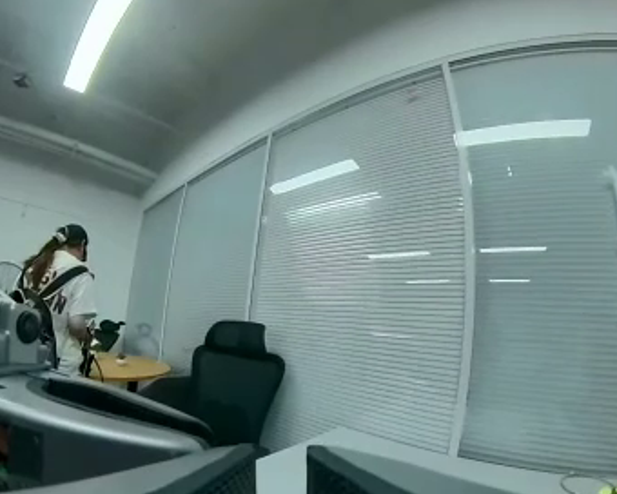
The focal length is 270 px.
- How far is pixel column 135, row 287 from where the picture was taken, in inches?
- about 95.2 in
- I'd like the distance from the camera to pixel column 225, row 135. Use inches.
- about 81.1 in
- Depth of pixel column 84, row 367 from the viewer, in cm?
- about 93.3 cm
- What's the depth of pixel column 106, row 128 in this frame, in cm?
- about 258.5 cm
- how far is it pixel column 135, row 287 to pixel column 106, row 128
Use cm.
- about 185.2 cm
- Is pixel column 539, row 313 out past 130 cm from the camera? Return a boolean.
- false
